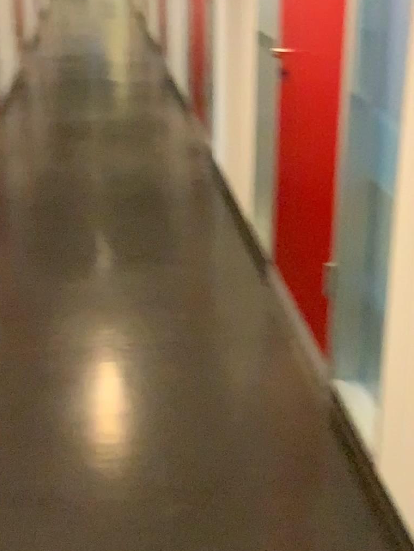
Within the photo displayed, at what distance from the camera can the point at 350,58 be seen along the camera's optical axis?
250cm

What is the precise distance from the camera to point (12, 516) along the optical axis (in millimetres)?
2398

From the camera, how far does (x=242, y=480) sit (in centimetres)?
254

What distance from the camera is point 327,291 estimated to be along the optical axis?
292 centimetres

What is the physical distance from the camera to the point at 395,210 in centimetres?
220

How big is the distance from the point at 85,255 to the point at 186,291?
0.65m

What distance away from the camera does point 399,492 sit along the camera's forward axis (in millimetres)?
2330

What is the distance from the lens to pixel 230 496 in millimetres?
2469

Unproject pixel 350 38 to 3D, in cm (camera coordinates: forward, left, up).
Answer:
(248, -43, 71)

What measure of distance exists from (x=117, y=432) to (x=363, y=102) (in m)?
1.30

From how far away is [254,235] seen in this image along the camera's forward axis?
4.33m

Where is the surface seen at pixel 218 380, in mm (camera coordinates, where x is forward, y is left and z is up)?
(3072, -42, -371)

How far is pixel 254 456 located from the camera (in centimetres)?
265

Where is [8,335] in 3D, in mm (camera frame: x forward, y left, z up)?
(3360, 767, -231)
